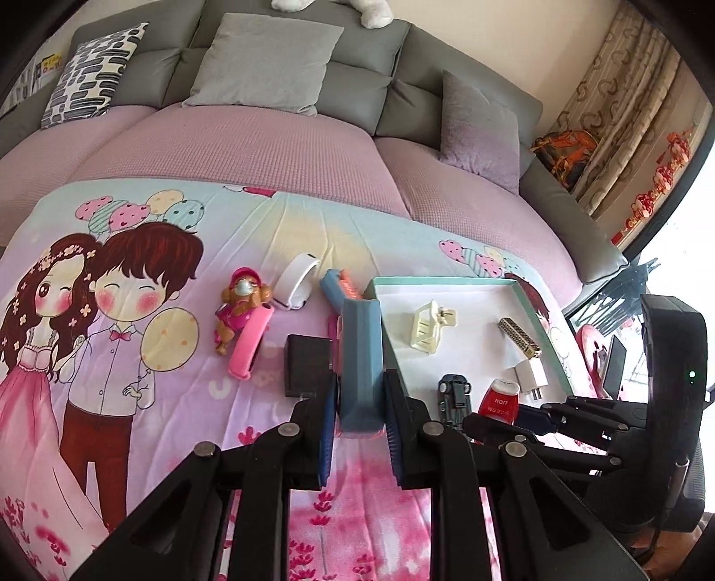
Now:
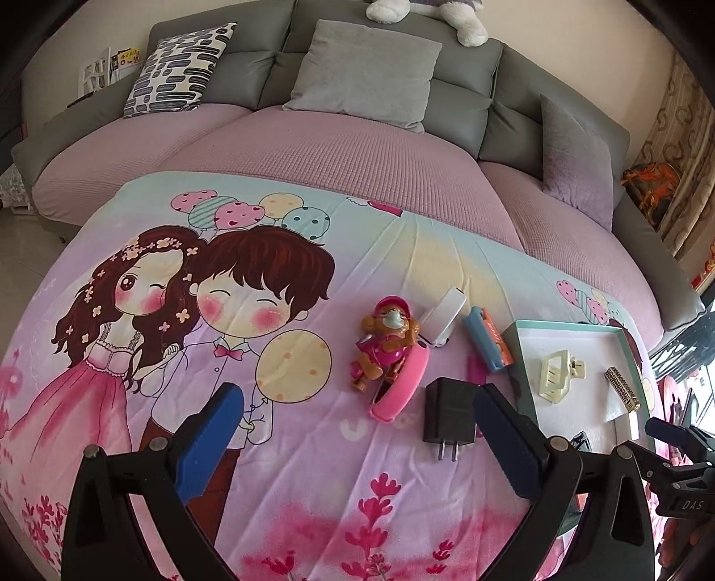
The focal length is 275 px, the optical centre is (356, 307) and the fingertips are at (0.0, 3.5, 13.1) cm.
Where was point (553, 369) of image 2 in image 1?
[424, 320]
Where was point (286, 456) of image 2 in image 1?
[167, 418]
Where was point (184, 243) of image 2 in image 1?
[85, 248]
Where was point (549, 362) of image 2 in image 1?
[420, 314]
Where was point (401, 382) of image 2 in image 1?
[243, 340]
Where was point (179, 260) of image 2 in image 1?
[81, 263]
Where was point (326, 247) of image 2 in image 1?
[198, 234]
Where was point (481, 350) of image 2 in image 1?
[336, 308]
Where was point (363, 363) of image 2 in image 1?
[219, 329]
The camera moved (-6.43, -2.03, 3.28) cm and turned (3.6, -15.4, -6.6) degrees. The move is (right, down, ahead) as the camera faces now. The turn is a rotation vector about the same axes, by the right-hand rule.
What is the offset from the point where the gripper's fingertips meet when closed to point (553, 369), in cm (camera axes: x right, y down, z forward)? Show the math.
Same point in image 1: (424, 320)
Lens distortion: too large to triangulate
Estimated depth ≈ 24.2 cm
Right of the camera ≈ 21.9 cm
Down from the camera ≈ 6.9 cm
Offset = (right, down, depth) − fingertips = (21.9, 6.9, 24.2) − (0.0, 3.5, 13.1) = (21.9, 3.4, 11.1) cm
Between the fingers? no
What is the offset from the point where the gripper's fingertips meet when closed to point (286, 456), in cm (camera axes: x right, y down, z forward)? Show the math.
Same point in image 1: (167, 418)
Lens distortion: significant, but it mostly cancels in the depth
With the camera's turn undone = (167, 418) rotated by (-3.6, 15.4, 6.6) degrees = (247, 406)
Disparity in y = 406 − 456 = -50 px
Pixels from centre = 406 − 307 = 99 px
Depth = (focal length × move down − pixels from centre × move ahead) / disparity = (275 × (-2.03) − 99 × 3.28) / (-50) = (-558.25 − 324.72) / (-50) = -882.97 / (-50) = 17.7 cm
Right of the camera ≈ -5.1 cm
Down from the camera ≈ 11.0 cm
Offset = (right, down, depth) − fingertips = (-5.1, 11.0, 17.7) − (0.0, 3.5, 13.1) = (-5.1, 7.5, 4.6) cm
Between the fingers? no
